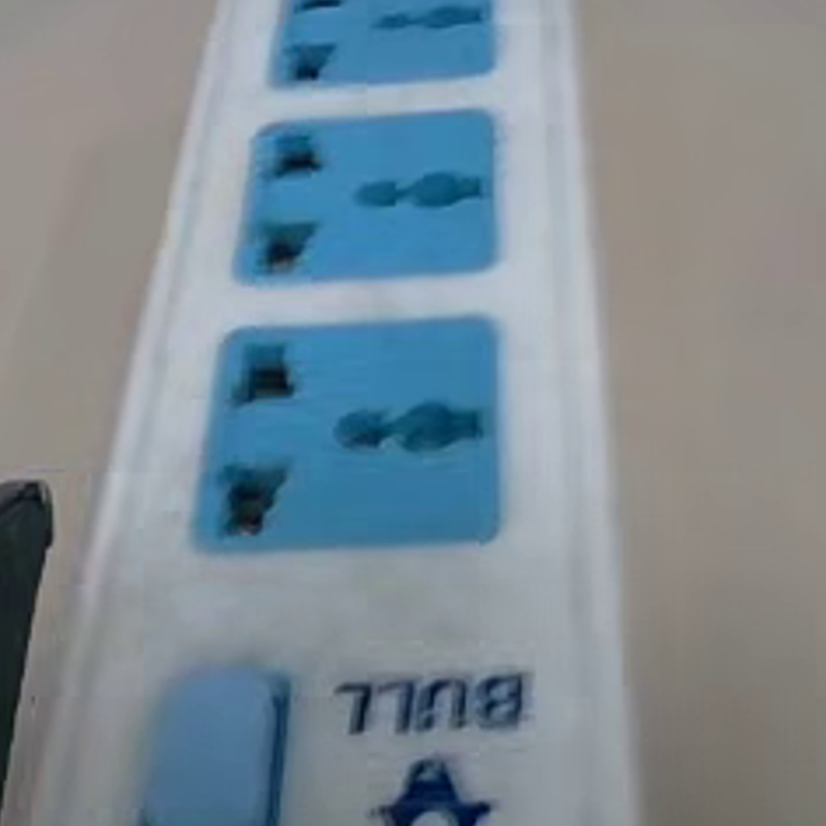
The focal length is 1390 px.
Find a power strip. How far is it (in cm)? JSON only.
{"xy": [334, 817], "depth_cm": 11.1}
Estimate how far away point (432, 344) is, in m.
0.15
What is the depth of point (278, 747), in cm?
11.6
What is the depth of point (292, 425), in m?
0.14
